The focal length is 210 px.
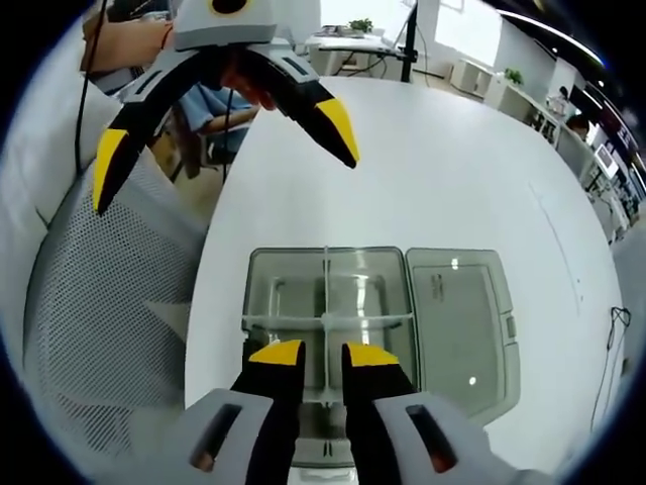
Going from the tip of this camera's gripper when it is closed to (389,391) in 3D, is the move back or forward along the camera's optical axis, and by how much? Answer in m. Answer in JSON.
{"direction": "back", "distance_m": 0.060}

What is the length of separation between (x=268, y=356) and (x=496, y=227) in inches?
11.94

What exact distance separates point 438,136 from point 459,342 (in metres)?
0.361

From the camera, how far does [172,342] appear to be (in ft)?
0.552

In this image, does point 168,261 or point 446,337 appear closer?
point 446,337

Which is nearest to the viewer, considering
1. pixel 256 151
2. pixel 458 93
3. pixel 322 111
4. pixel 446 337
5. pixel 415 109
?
pixel 322 111

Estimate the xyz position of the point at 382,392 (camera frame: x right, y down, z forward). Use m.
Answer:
(0.022, 0.055, 0.066)

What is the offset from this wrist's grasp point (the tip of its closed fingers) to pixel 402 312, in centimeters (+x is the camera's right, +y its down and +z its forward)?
(5.6, -1.2, 2.5)

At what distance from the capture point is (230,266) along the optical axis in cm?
20.4

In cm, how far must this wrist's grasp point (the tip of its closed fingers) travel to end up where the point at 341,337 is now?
4.6

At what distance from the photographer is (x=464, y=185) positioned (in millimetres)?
259

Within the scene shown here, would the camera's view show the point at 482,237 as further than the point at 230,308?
Yes

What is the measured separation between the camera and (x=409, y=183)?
0.845 ft

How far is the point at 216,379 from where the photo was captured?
148 millimetres

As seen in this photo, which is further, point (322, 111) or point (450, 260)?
point (450, 260)

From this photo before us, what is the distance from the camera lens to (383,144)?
301mm

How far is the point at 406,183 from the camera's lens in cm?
25.7

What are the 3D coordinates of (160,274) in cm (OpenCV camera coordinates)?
(-16.8, 2.8, 17.4)

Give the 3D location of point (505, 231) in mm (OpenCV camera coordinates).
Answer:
(254, -22, 218)

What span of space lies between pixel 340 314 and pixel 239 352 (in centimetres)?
9.6

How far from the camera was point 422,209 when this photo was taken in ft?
0.772

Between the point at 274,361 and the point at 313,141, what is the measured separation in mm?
307

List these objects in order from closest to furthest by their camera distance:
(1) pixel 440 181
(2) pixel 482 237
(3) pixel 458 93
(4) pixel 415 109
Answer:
(2) pixel 482 237
(1) pixel 440 181
(4) pixel 415 109
(3) pixel 458 93

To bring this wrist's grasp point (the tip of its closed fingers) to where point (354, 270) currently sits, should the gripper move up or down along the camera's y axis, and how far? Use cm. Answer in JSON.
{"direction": "up", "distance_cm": 4.2}

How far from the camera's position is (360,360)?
9.0 cm

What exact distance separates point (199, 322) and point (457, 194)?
350 mm

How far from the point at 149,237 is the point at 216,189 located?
1.326m
